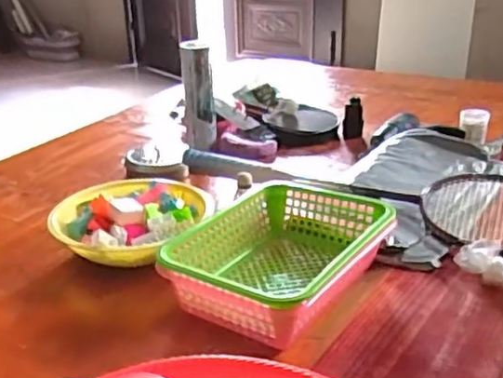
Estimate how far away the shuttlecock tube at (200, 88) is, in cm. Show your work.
Endpoints: (195, 40), (201, 150)
Actual span: about 22.8 cm
Span in the image = sqrt((201 - 195)^2 + (150 - 40)^2) = 110 px
Focal length: about 640 px
Distance from the camera = focal length * actual span / span in the image = 640 * 22.8 / 110 = 132.7 cm
